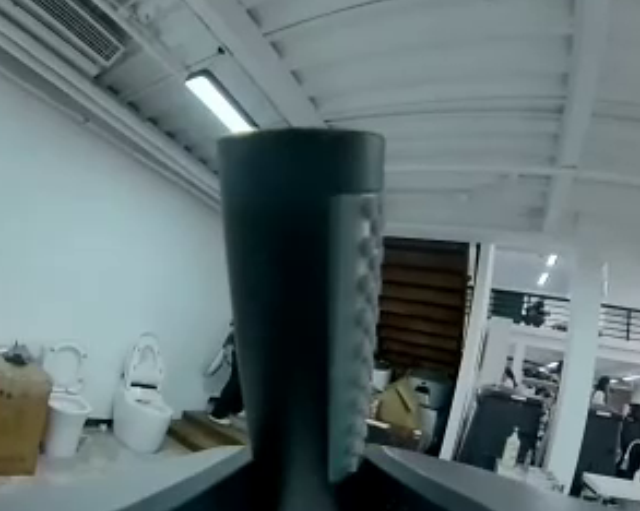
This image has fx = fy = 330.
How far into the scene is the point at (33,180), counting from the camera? 2.050 meters.
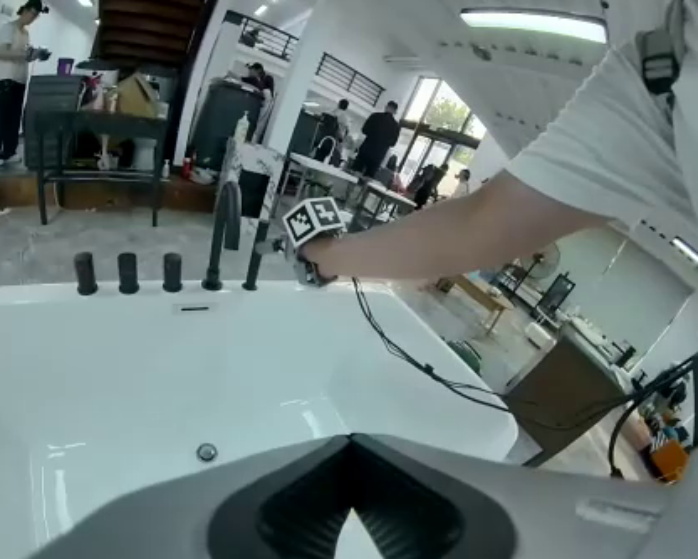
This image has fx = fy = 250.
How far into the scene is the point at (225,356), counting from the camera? 0.667 meters.
